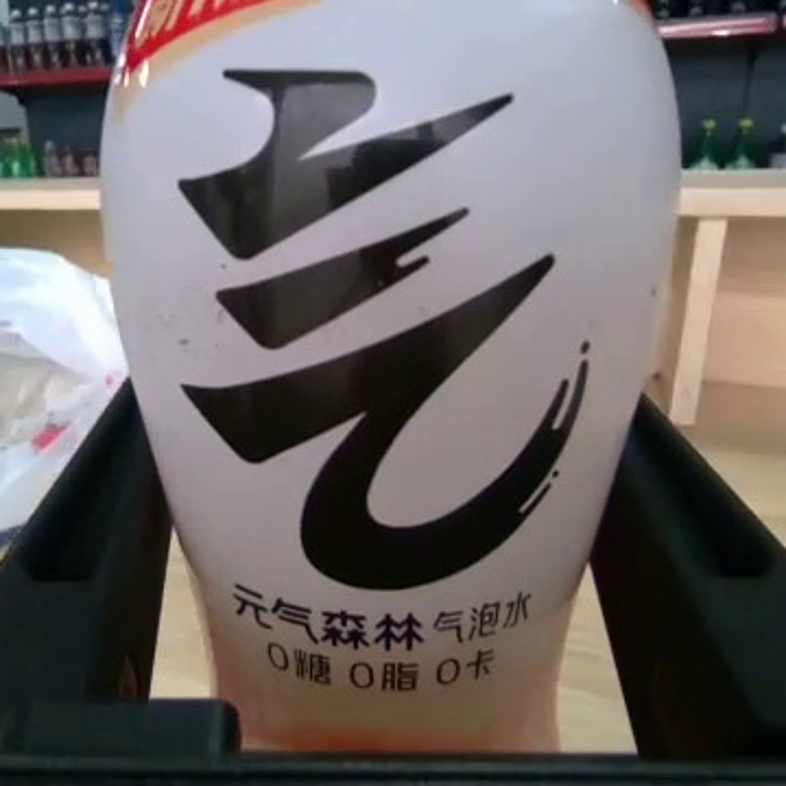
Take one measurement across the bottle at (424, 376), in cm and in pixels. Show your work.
Real size ~ 5.9 cm
Edge pixels: (134, 376), (645, 376)
Apparent size = 645 - 134 = 511 px
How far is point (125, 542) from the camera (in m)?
0.084
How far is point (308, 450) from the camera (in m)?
0.075
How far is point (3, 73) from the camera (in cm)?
227.5
